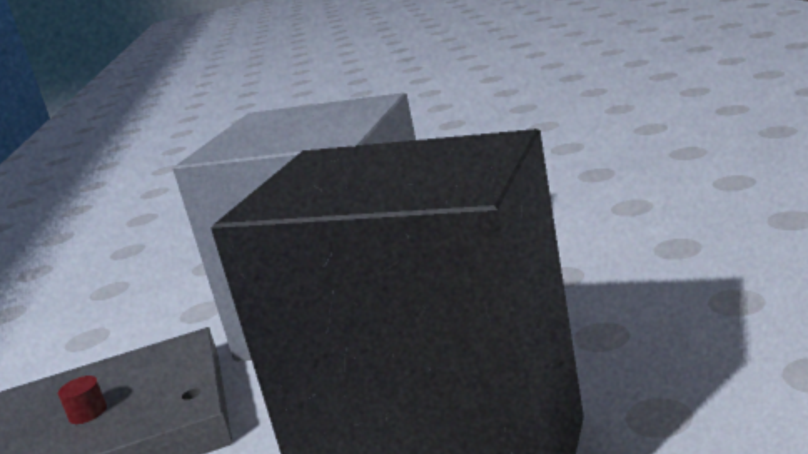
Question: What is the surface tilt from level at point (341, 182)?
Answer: 0°.

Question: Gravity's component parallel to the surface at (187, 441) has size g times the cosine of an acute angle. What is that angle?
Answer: 0°.

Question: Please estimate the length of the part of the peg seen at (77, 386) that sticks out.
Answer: 1.1 cm.

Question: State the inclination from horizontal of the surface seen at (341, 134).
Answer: 0°.

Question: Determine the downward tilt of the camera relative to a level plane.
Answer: 22°.

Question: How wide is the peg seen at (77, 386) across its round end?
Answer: 1.3 cm.

